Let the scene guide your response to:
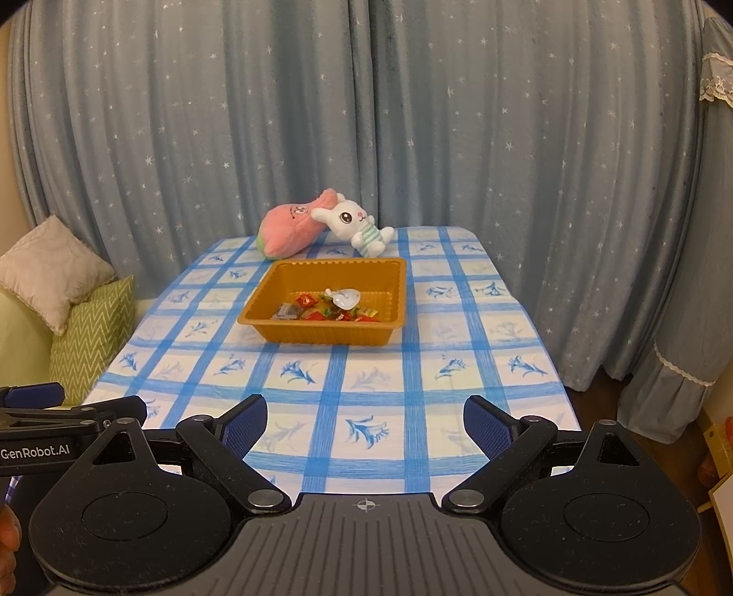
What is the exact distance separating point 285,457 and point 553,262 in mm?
1160

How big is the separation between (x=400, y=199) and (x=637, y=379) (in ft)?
4.022

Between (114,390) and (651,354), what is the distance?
5.545 ft

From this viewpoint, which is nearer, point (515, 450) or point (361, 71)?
point (515, 450)

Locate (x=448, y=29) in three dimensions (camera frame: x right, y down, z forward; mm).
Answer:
(236, -821, 700)

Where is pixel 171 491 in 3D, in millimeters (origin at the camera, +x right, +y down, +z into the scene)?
(-38, 34, 53)

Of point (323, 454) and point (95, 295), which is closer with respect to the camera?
point (323, 454)

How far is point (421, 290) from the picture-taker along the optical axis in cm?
68.8

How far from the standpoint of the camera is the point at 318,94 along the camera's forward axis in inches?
30.67

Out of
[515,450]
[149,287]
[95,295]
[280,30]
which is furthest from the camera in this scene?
[149,287]

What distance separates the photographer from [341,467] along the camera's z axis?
1.225 feet

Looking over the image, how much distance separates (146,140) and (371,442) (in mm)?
1138

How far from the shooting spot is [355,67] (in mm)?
757

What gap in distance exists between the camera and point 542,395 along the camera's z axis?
43.1 cm

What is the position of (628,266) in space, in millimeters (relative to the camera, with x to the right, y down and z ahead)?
(948, -184, 960)

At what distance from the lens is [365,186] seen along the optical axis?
0.960 metres

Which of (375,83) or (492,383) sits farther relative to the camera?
(375,83)

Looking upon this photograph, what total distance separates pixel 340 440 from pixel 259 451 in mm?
105

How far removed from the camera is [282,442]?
0.408 metres

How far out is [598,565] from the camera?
0.109 feet

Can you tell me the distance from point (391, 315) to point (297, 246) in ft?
1.161

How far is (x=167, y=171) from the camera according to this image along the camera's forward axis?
0.943 meters

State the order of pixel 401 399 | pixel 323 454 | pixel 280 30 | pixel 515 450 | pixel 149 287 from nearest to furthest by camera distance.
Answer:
pixel 515 450, pixel 323 454, pixel 401 399, pixel 280 30, pixel 149 287
